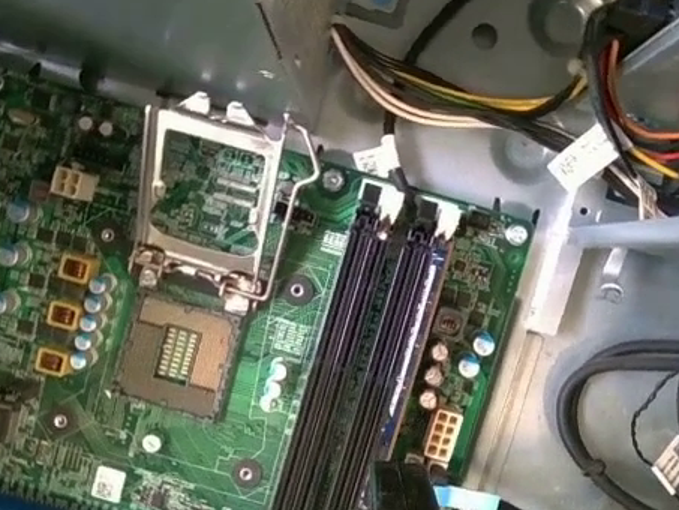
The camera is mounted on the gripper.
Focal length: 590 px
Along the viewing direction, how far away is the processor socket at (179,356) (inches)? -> 9 inches
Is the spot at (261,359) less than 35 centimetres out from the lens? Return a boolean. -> true
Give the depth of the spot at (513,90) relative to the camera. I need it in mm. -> 233 millimetres
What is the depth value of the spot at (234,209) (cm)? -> 23 centimetres
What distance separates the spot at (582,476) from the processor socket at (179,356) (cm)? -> 17 centimetres
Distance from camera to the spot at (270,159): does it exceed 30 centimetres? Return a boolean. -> false
